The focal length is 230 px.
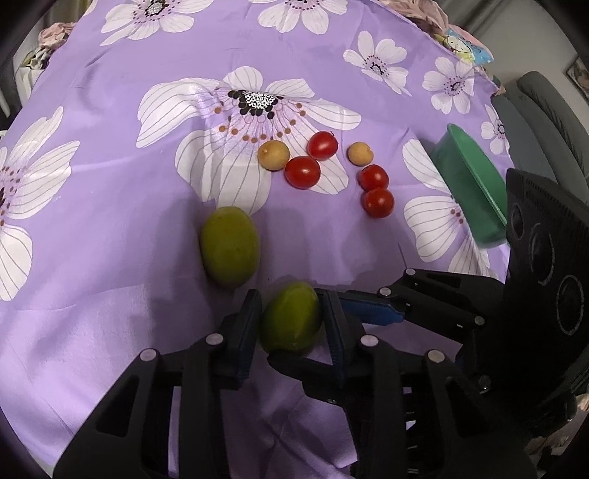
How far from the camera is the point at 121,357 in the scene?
7.5cm

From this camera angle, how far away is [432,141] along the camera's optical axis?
35.4 centimetres

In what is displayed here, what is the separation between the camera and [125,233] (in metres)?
0.107

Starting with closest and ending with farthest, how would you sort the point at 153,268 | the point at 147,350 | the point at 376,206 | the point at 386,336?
the point at 147,350 → the point at 153,268 → the point at 386,336 → the point at 376,206

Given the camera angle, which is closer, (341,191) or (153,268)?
(153,268)

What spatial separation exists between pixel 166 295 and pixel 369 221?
6.80 inches

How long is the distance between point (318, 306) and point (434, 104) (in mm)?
806

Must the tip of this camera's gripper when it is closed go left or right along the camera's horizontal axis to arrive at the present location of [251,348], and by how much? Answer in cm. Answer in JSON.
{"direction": "left", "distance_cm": 1.8}

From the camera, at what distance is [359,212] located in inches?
7.79

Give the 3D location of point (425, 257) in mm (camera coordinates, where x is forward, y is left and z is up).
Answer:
(204, -133, -17)

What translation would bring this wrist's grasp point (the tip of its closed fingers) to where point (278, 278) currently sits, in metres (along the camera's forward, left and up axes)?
(0.013, 0.011, 0.010)

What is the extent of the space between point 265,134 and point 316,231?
0.335ft

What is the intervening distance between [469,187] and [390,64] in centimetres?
54.4

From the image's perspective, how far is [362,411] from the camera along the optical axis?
6.6 centimetres

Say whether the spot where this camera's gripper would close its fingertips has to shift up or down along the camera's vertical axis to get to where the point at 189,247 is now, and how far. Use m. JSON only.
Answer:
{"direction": "up", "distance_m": 0.032}

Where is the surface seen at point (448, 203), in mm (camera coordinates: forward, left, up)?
(222, -181, 44)

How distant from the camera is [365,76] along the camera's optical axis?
385 mm

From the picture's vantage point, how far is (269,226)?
15.9 centimetres

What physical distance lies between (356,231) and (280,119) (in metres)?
0.126

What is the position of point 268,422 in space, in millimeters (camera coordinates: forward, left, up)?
(96, 15, -101)

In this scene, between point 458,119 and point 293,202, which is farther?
point 458,119

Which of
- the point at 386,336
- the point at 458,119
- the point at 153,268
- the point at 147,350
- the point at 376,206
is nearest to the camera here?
the point at 147,350

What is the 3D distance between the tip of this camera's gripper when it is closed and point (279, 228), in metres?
0.054

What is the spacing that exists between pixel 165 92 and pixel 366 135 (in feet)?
0.709

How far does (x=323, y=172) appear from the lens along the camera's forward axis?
0.670ft

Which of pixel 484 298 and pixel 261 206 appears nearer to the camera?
pixel 484 298

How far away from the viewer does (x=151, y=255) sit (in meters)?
0.098
